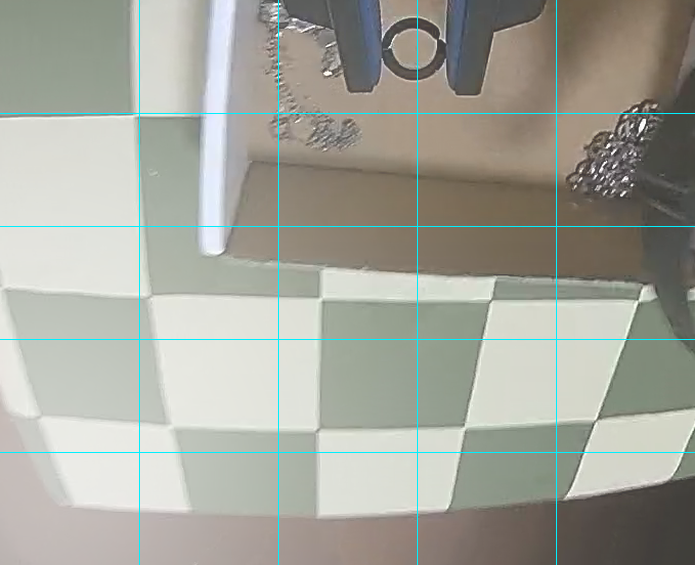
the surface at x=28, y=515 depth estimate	104.7 cm
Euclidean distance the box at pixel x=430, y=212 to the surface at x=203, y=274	10.5 cm
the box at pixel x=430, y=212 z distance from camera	22.1 cm
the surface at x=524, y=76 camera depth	22.7 cm
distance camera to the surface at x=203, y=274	26.8 cm
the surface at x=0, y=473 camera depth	98.5 cm
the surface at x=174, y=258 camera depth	26.3 cm
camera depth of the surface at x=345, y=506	35.4 cm
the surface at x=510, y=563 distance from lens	117.6 cm
